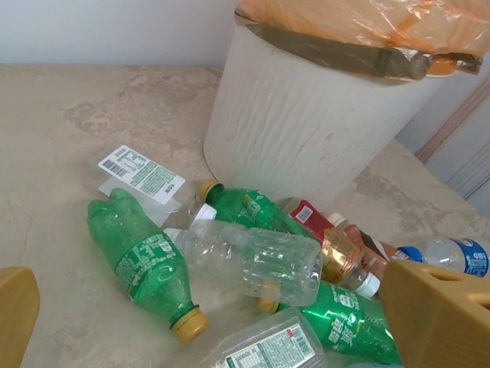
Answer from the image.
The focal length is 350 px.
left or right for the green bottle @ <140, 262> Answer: Left.
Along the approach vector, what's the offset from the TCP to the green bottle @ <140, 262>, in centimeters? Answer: Roughly 16 cm.
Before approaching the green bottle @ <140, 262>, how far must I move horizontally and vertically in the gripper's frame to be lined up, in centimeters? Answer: Left 6 cm, down 15 cm.
